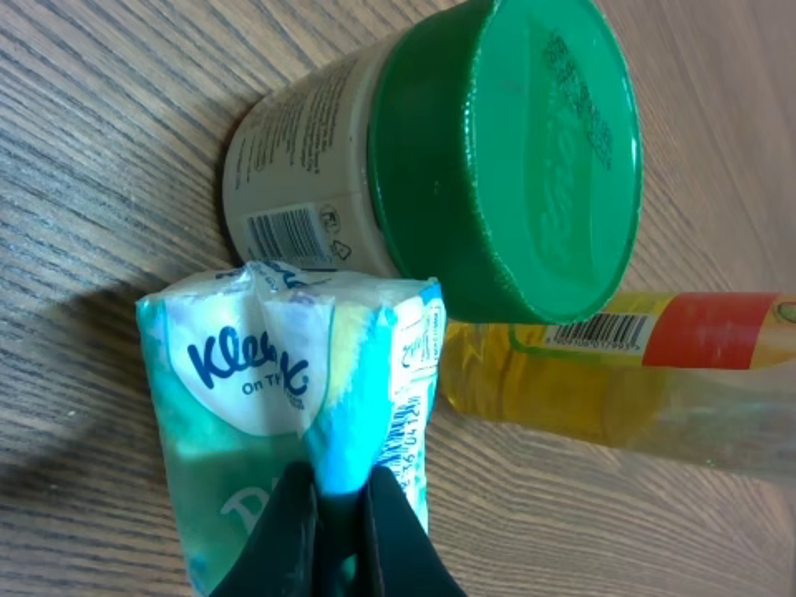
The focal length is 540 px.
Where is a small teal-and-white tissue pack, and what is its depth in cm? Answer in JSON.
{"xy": [292, 350], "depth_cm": 8.4}
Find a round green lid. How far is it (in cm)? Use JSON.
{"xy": [506, 131], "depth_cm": 9.2}
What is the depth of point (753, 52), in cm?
49.4
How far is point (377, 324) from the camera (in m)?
0.08
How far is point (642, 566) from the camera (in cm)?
33.8
